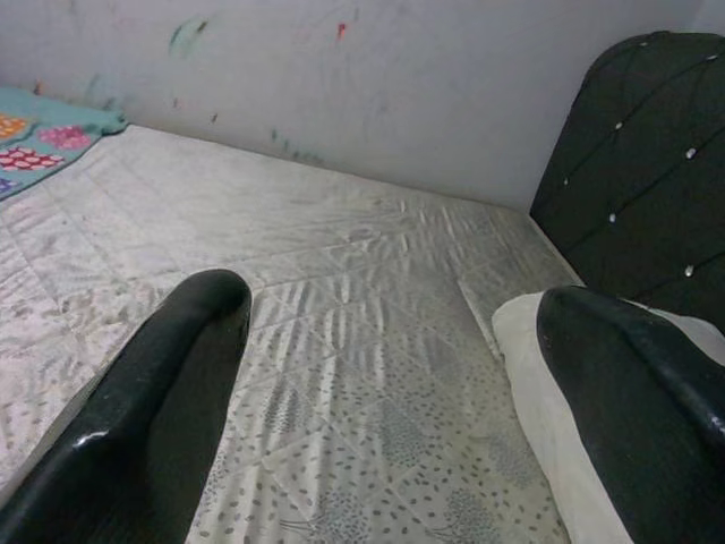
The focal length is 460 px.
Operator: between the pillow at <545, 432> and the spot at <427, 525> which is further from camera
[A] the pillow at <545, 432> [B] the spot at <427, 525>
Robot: A
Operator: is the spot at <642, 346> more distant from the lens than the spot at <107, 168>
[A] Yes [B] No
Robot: B
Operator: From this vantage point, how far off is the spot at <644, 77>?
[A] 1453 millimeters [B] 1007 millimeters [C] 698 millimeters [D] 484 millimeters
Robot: B
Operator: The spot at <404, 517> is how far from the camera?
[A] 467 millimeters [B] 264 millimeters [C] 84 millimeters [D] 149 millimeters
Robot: A
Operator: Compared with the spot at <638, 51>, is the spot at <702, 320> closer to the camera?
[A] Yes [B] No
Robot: A
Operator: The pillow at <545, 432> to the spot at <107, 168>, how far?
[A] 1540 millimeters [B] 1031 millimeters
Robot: B
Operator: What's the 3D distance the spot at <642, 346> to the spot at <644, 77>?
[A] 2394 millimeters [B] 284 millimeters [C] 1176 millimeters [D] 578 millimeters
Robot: C
